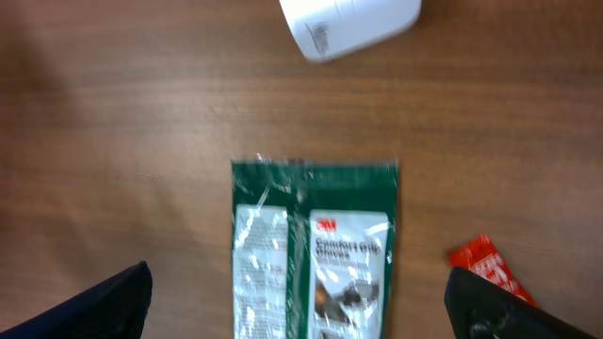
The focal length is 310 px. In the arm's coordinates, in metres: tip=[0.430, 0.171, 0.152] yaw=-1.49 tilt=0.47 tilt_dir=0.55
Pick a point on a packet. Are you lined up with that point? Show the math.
Packet: pixel (315, 210)
Spot straight below the gripper: (341, 210)
Error right in the image ≈ -0.021 m
Error up in the image ≈ -0.001 m
Image right, in the arm's axes = (cos(yaw), sin(yaw)) = (cos(-1.49), sin(-1.49)) = (0.081, -0.997)
Image up, in the arm's axes = (-sin(yaw), cos(yaw)) = (0.997, 0.081)
Move = error right * image right + error up * image up = -0.021 * (0.081, -0.997) + (-0.001) * (0.997, 0.081) = (-0.003, 0.021) m
New position = tip + move = (0.430, 0.171) + (-0.003, 0.021) = (0.427, 0.192) m
Distance to move = sqrt((-0.003)^2 + 0.021^2) = 0.021 m
Lined up (within 0.02 m)? 0.021 >= 0.02, so no
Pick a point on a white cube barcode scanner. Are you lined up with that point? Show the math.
White cube barcode scanner: pixel (335, 26)
Spot straight below the gripper: (341, 210)
Error right in the image ≈ -0.001 m
Error up in the image ≈ 0.128 m
Image right, in the arm's axes = (cos(yaw), sin(yaw)) = (cos(-1.49), sin(-1.49)) = (0.081, -0.997)
Image up, in the arm's axes = (-sin(yaw), cos(yaw)) = (0.997, 0.081)
Move = error right * image right + error up * image up = -0.001 * (0.081, -0.997) + 0.128 * (0.997, 0.081) = (0.128, 0.011) m
New position = tip + move = (0.430, 0.171) + (0.128, 0.011) = (0.558, 0.182) m
Distance to move = sqrt(0.128^2 + 0.011^2) = 0.128 m
Lined up (within 0.02 m)? 0.128 >= 0.02, so no
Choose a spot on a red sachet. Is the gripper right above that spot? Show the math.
Red sachet: pixel (476, 257)
Spot straight below the gripper: (341, 210)
Error right in the image ≈ 0.100 m
Error up in the image ≈ -0.032 m
Image right, in the arm's axes = (cos(yaw), sin(yaw)) = (cos(-1.49), sin(-1.49)) = (0.081, -0.997)
Image up, in the arm's axes = (-sin(yaw), cos(yaw)) = (0.997, 0.081)
Move = error right * image right + error up * image up = 0.100 * (0.081, -0.997) + (-0.032) * (0.997, 0.081) = (-0.024, -0.102) m
New position = tip + move = (0.430, 0.171) + (-0.024, -0.102) = (0.406, 0.069) m
Distance to move = sqrt((-0.024)^2 + (-0.102)^2) = 0.105 m
Lined up (within 0.02 m)? 0.105 >= 0.02, so no
